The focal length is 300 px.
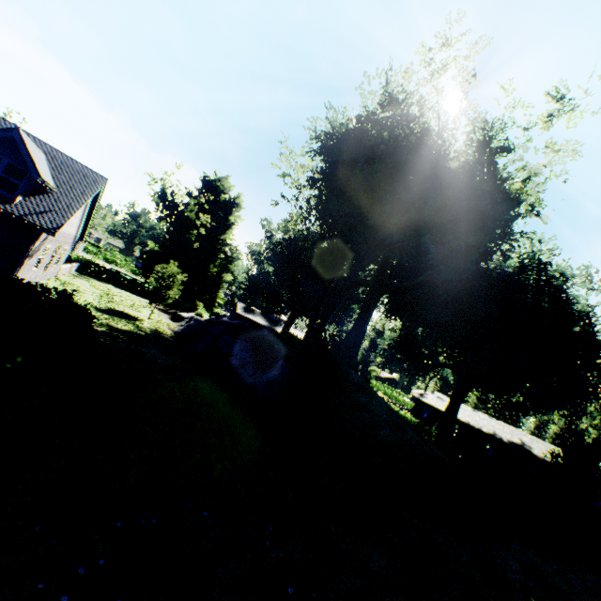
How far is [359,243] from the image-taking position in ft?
111

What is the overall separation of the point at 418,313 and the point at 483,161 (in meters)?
21.7

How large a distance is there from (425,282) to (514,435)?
1047 inches

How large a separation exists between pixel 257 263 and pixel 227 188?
18.0m

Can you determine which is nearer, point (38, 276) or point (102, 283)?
point (38, 276)

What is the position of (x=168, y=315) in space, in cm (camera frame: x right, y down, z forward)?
(-1396, 164, 3180)

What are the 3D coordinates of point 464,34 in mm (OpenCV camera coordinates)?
(9253, -15033, 16969)

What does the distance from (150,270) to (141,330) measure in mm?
32369

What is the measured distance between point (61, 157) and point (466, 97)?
986 inches

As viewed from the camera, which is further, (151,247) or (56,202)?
(151,247)

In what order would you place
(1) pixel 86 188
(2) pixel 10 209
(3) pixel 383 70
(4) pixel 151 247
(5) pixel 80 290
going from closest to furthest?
(2) pixel 10 209 → (1) pixel 86 188 → (5) pixel 80 290 → (3) pixel 383 70 → (4) pixel 151 247

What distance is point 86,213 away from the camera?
21.6 meters

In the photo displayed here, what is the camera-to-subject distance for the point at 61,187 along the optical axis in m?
16.7

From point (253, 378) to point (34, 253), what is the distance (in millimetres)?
13087

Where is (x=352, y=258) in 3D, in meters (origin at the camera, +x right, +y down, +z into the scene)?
(6.48, -5.19, 37.34)

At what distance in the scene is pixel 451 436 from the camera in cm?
3850

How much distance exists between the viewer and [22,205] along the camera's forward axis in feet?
47.3

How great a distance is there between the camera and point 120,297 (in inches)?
1130

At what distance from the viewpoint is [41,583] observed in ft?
12.7

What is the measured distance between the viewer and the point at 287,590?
5.49m

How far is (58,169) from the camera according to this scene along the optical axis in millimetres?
17406

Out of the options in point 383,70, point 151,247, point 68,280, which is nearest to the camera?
point 68,280
